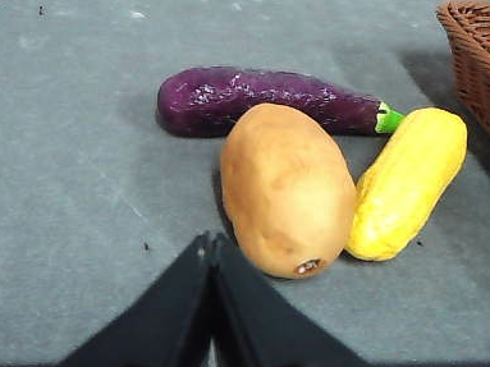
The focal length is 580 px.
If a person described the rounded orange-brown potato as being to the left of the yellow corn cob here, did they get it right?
Yes
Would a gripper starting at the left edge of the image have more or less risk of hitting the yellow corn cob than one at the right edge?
Less
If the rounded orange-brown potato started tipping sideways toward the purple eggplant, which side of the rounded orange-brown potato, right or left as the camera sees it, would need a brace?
Left
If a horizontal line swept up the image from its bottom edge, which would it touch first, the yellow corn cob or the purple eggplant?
The yellow corn cob
